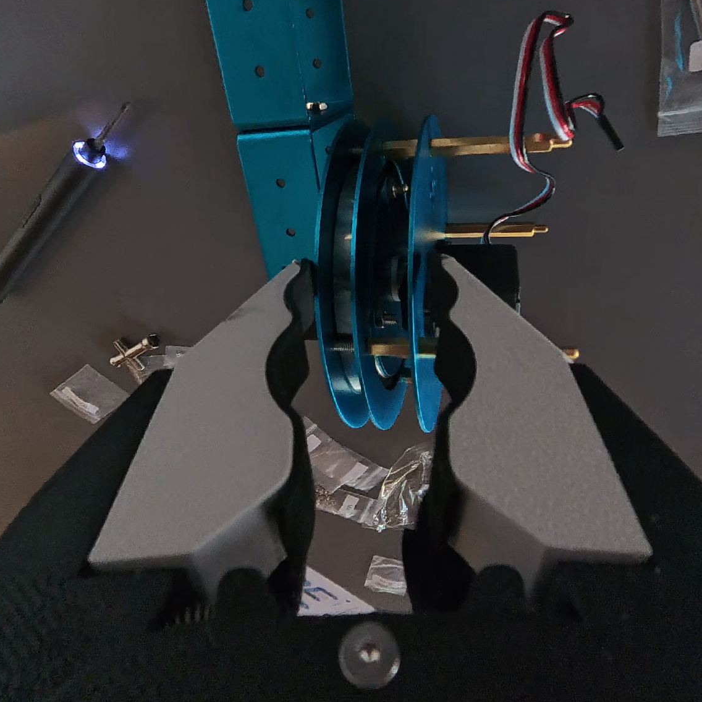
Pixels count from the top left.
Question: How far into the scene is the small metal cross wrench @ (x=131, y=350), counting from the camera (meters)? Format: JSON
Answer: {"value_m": 0.349}

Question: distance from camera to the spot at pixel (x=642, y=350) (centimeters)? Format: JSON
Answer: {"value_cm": 26.4}

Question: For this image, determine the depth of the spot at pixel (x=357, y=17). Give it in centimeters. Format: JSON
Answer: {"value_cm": 19.0}

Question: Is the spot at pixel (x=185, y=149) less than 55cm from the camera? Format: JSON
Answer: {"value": true}

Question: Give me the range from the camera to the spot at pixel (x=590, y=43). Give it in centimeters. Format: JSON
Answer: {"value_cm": 17.7}

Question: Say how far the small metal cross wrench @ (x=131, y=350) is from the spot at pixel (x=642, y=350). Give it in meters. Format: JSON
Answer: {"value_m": 0.319}

